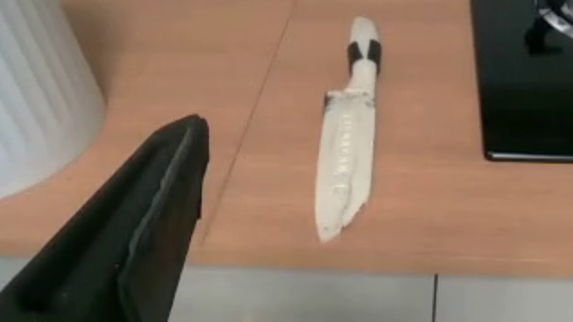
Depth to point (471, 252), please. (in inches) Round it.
15 in
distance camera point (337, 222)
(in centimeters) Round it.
41 cm
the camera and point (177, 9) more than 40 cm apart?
Yes
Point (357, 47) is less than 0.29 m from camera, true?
No
